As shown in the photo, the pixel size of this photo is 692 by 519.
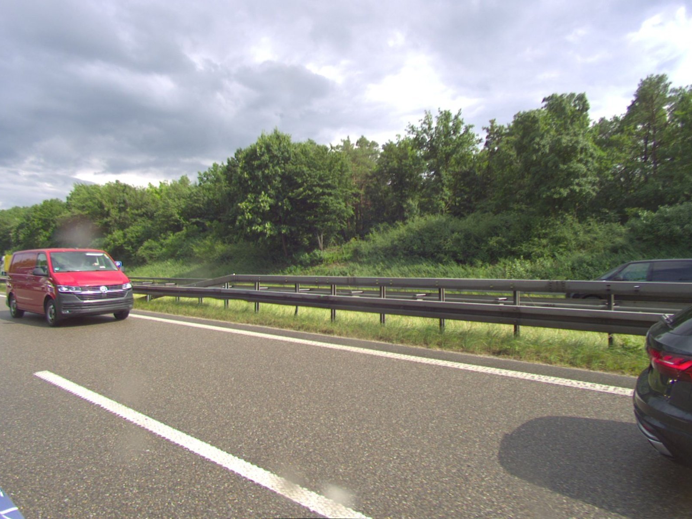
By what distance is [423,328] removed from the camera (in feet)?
27.6

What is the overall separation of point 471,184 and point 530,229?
47.3 feet

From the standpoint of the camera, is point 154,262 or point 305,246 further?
point 154,262

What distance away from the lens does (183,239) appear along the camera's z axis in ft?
217

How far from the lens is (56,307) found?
10.4 meters

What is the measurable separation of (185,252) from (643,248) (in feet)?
170

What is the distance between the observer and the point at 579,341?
7.03 meters

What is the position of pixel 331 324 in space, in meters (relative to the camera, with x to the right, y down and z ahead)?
(-0.30, 1.34, 9.12)

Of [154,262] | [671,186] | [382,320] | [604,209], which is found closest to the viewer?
[382,320]

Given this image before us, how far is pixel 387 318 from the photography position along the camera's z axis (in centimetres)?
1029

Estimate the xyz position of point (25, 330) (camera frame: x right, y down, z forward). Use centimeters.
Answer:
(-752, 161, 963)

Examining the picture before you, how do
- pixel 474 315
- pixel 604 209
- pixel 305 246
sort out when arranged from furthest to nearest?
1. pixel 305 246
2. pixel 604 209
3. pixel 474 315

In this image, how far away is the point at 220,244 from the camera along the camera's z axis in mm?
58905

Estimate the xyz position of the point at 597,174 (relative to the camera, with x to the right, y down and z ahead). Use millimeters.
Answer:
(20423, -6749, 36680)

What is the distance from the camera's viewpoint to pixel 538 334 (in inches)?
295

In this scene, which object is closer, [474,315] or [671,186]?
[474,315]

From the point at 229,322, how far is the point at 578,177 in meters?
28.9

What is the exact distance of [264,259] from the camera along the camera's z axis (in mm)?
49866

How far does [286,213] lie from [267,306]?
112ft

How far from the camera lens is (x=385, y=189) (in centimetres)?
5499

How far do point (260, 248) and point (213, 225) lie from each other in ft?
55.2

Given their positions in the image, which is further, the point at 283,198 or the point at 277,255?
the point at 277,255

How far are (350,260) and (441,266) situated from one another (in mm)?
10756
